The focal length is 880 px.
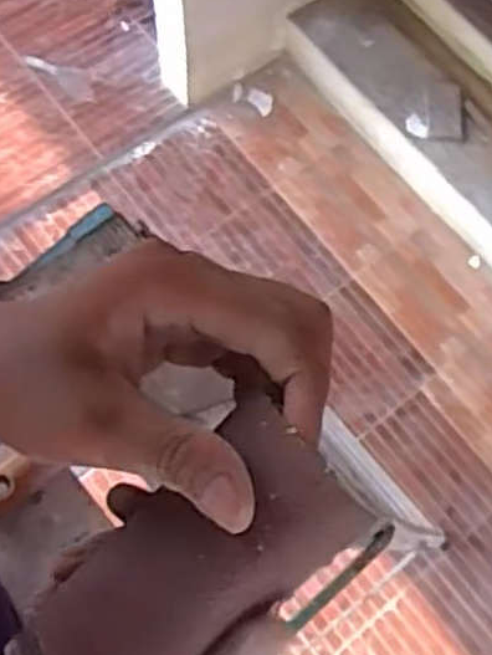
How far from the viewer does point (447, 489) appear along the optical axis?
2.424 meters

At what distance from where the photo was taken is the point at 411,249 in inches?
107.55

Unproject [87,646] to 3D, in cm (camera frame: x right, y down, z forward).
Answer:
(-4.6, 9.3, 26.4)

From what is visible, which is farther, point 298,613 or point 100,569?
point 298,613

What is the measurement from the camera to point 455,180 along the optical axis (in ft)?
8.613

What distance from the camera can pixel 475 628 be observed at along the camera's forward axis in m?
2.326

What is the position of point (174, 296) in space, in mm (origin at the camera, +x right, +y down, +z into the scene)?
(-21, -9, 262)

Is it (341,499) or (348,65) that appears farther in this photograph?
(348,65)

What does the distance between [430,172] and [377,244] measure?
0.281m

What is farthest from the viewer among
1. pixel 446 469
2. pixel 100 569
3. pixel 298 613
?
pixel 446 469

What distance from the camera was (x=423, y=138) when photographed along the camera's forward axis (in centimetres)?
267.6

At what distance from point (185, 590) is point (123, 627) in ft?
0.074

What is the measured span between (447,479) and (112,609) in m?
2.278

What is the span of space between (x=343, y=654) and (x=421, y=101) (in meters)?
1.615

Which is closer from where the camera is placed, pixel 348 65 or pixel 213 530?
pixel 213 530

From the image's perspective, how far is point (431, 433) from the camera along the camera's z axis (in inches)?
98.98

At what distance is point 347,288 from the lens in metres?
2.674

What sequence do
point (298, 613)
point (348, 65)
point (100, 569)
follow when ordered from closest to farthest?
point (100, 569) → point (298, 613) → point (348, 65)

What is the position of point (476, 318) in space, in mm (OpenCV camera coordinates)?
(702, -26, 2630)

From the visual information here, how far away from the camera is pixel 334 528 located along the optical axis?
0.246m

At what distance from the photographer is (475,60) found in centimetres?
270.8

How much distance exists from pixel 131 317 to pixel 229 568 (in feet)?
0.254

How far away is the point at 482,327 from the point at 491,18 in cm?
94.1
